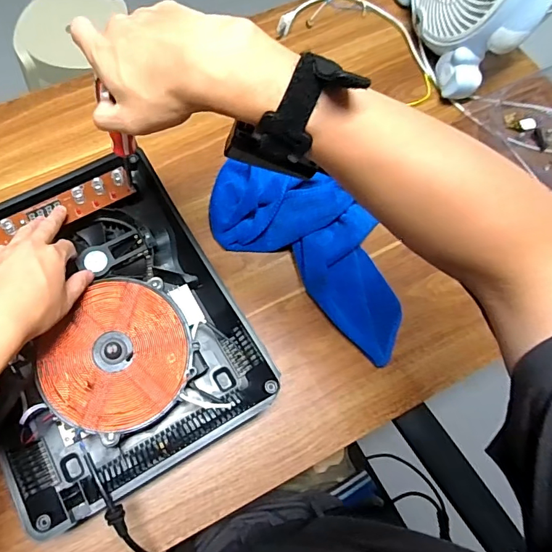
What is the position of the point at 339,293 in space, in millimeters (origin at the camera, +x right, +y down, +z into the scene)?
(67, 21, 532)

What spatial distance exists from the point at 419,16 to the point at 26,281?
2.213 ft

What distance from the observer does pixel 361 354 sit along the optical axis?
54.4 cm

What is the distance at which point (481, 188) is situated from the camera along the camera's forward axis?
0.962 ft

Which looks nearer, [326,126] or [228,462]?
[326,126]

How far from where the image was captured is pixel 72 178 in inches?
19.88

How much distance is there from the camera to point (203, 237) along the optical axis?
0.56 metres

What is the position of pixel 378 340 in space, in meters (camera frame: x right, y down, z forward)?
(0.112, 0.074, 0.539)

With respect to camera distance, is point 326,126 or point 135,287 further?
point 135,287

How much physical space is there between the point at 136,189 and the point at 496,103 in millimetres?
519

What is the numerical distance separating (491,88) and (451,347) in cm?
39.1

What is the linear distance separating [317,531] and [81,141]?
21.54 inches

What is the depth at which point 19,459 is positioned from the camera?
0.42 metres

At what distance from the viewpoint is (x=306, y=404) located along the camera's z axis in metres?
0.51

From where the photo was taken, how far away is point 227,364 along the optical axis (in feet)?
1.60

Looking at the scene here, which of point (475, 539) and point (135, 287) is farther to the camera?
point (475, 539)

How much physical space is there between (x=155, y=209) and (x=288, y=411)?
0.28 metres

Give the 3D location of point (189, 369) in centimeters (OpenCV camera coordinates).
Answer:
(-9.2, 9.7, 44.9)

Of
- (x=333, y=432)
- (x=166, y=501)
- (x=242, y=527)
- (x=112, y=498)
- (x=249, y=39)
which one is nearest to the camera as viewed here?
(x=249, y=39)

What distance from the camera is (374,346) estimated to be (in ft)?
1.75

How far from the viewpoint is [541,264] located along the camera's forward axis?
0.968 ft

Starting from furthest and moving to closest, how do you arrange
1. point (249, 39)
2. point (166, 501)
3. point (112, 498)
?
point (166, 501), point (112, 498), point (249, 39)

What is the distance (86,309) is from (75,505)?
187 millimetres
